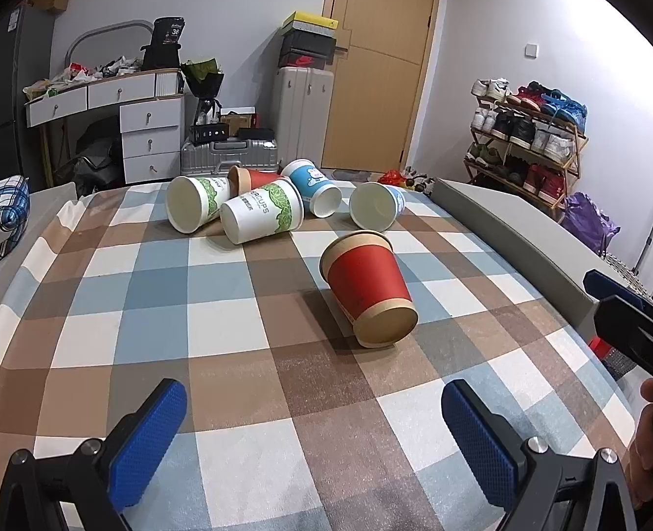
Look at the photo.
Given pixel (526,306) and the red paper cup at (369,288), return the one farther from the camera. Pixel (526,306)
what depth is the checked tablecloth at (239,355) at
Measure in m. 0.210 m
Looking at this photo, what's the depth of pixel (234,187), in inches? 14.9 in
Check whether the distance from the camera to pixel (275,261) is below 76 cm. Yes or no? Yes
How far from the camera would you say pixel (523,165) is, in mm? 1283 mm
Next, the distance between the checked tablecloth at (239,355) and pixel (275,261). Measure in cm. 13.4 cm
